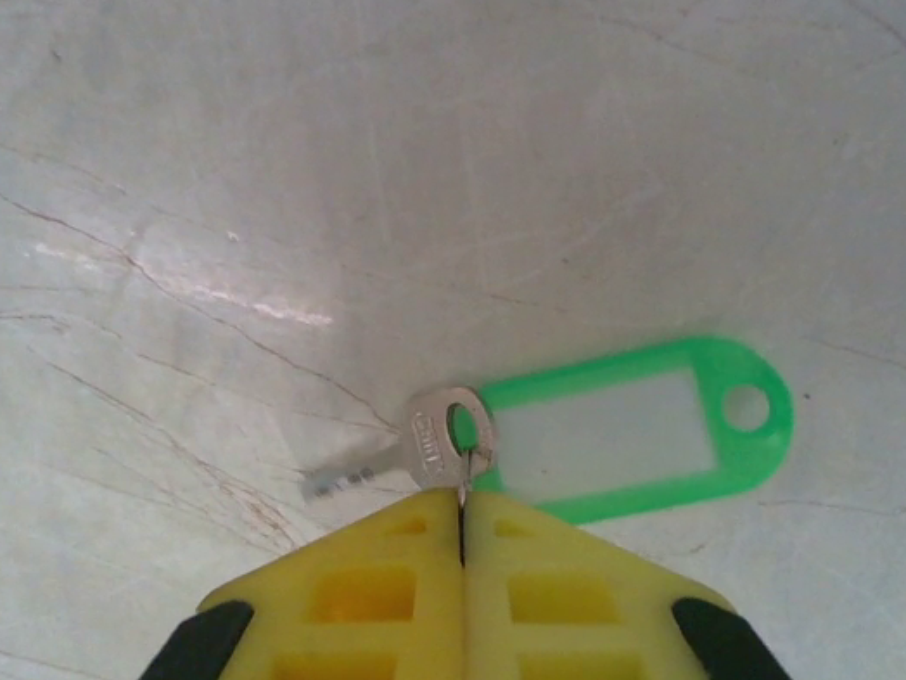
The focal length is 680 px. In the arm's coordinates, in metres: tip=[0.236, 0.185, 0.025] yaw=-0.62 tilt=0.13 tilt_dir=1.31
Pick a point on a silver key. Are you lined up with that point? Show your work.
Silver key: at (422, 443)
Where the gripper would land: (464, 465)
Offset right in the picture ~ -0.006 m
Offset up in the picture ~ 0.003 m
Picture right, in the arm's axes = (cos(yaw), sin(yaw)) = (cos(-0.62), sin(-0.62)) = (0.814, -0.581)
Picture up, in the arm's axes = (-sin(yaw), cos(yaw)) = (0.581, 0.814)
Move = offset right * picture right + offset up * picture up = -0.006 * (0.814, -0.581) + 0.003 * (0.581, 0.814) = (-0.003, 0.006) m
Goal = tip + move = (0.236, 0.185) + (-0.003, 0.006) = (0.233, 0.191) m
Distance to move = sqrt((-0.003)**2 + 0.006**2) = 0.007 m
Lined up (within 0.02 m)? 0.007 < 0.02, so yes
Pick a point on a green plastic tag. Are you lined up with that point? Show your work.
Green plastic tag: at (640, 433)
Where the gripper would land: (464, 465)
Offset right in the picture ~ 0.027 m
Offset up in the picture ~ 0.007 m
Picture right, in the arm's axes = (cos(yaw), sin(yaw)) = (cos(-0.62), sin(-0.62)) = (0.814, -0.581)
Picture up, in the arm's axes = (-sin(yaw), cos(yaw)) = (0.581, 0.814)
Move = offset right * picture right + offset up * picture up = 0.027 * (0.814, -0.581) + 0.007 * (0.581, 0.814) = (0.026, -0.010) m
Goal = tip + move = (0.236, 0.185) + (0.026, -0.010) = (0.262, 0.175) m
Distance to move = sqrt(0.026**2 + (-0.010)**2) = 0.028 m
Lined up (within 0.02 m)? 0.028 >= 0.02, so no
